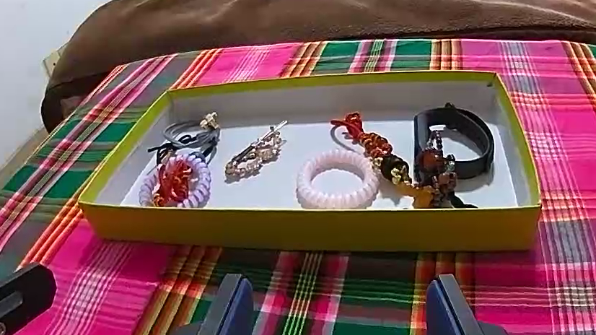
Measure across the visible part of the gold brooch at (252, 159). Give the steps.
Real span ≈ 5.3 cm
Endpoints: (226, 181), (282, 136)
Span in pixels = √((282 - 226)² + (181 - 136)²) = 72 px
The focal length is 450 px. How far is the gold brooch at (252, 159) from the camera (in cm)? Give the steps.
Distance = focal length · real span / span in pixels = 450 · 5.3 / 72 = 33.1 cm
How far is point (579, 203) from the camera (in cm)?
24.5
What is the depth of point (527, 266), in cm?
21.8
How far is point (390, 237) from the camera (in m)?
0.23
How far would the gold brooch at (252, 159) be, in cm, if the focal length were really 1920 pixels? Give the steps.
Distance = focal length · real span / span in pixels = 1920 · 5.3 / 72 = 141.3 cm
